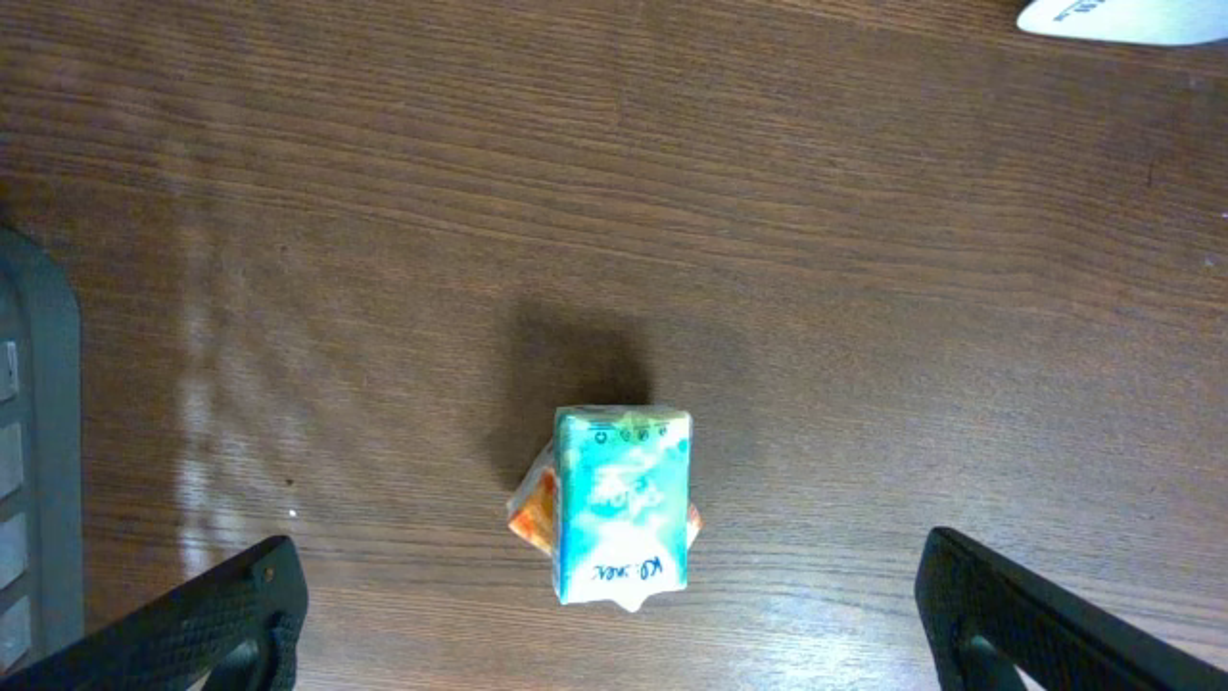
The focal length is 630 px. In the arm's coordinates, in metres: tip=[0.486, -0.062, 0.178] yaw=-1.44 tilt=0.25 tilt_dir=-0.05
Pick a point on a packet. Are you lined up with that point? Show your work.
Packet: pixel (618, 503)
Where the gripper would land: (594, 336)
Offset right in the image ~ 0.009 m
Offset up in the image ~ -0.056 m
Image right, in the arm's axes = (cos(yaw), sin(yaw)) = (cos(-1.44), sin(-1.44)) = (0.130, -0.991)
Image up, in the arm's axes = (-sin(yaw), cos(yaw)) = (0.991, 0.130)
Move = offset right * image right + offset up * image up = 0.009 * (0.130, -0.991) + (-0.056) * (0.991, 0.130) = (-0.054, -0.016) m
New position = tip + move = (0.486, -0.062) + (-0.054, -0.016) = (0.432, -0.078) m
Length of the move = sqrt((-0.054)**2 + (-0.016)**2) = 0.056 m
Lined up (within 0.02 m)? 0.056 >= 0.02, so no
